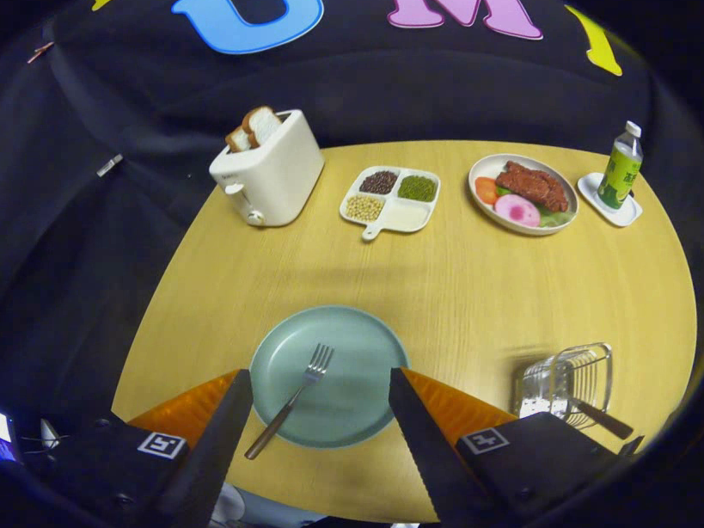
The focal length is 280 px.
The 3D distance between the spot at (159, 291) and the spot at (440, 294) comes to 52.0 centimetres.
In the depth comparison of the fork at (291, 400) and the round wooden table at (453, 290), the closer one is the fork.
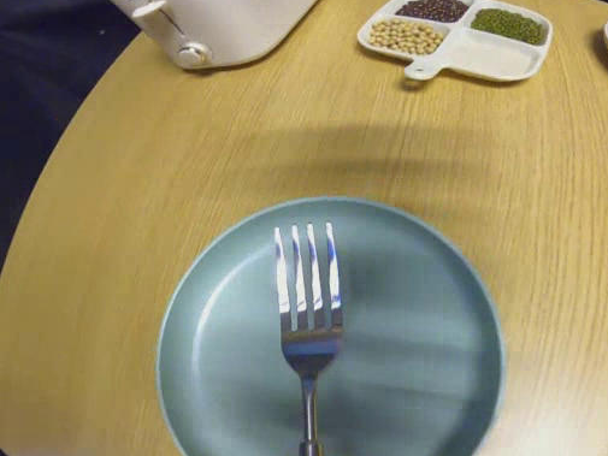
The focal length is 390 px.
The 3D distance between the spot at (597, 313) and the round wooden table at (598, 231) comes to 6.3 centimetres.
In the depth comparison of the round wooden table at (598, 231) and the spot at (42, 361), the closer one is the round wooden table at (598, 231).
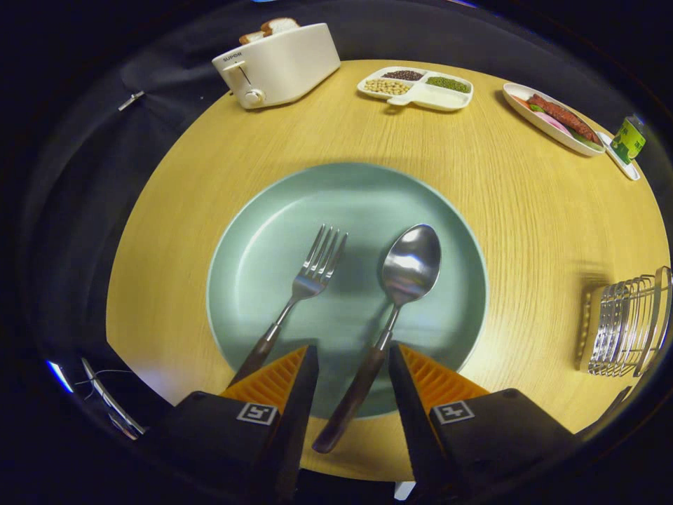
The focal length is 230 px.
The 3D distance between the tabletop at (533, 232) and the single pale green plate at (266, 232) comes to 23.7 centimetres.
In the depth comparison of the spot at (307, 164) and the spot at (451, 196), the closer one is the spot at (451, 196).
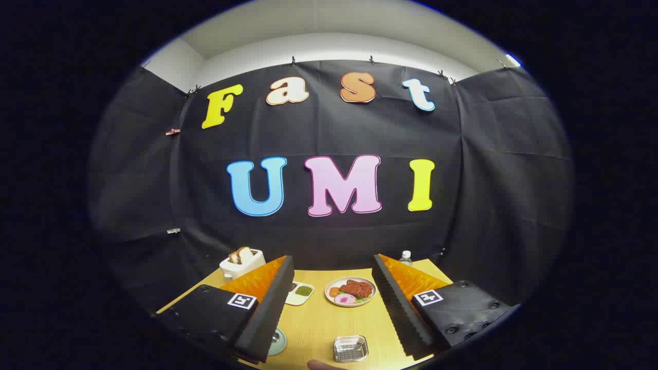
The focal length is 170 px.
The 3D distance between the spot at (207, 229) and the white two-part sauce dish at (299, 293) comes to 67.7 centimetres.
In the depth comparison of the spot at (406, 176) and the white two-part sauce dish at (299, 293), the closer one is the white two-part sauce dish at (299, 293).
